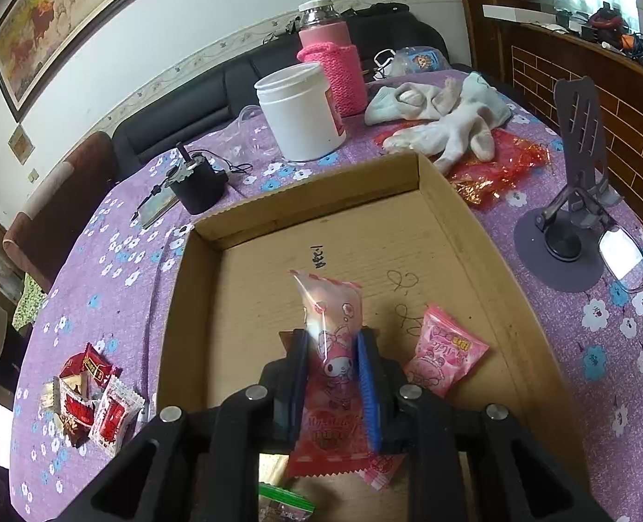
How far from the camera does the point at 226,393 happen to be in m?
0.169

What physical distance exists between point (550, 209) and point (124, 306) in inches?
16.50

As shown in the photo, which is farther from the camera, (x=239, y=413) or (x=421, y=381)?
(x=421, y=381)

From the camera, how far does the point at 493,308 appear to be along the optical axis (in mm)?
142

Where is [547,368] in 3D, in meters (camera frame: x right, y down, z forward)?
(0.103, 0.050, 0.092)

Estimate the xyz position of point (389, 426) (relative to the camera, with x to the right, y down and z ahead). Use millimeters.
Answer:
(18, 45, 66)

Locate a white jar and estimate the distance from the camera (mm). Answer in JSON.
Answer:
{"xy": [300, 113], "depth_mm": 282}

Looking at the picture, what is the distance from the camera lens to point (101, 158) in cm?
128.2

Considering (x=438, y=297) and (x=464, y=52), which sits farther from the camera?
(x=464, y=52)

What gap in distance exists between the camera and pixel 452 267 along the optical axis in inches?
6.94

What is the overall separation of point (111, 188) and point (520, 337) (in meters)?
1.905

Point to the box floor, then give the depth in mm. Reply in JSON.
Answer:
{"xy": [312, 210], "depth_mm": 238}

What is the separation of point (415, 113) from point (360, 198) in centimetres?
15.6

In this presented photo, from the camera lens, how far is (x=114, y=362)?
22.3 cm

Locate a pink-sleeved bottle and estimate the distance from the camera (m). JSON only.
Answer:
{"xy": [330, 58], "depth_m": 0.309}

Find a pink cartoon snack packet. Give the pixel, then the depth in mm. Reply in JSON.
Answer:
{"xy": [333, 308], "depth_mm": 117}

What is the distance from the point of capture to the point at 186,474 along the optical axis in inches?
2.04

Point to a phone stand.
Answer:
(576, 210)

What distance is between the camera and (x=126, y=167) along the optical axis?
1303mm

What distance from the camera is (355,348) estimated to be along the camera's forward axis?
113mm

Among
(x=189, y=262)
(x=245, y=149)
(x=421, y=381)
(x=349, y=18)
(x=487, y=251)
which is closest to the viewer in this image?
(x=421, y=381)

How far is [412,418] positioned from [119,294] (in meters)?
0.350
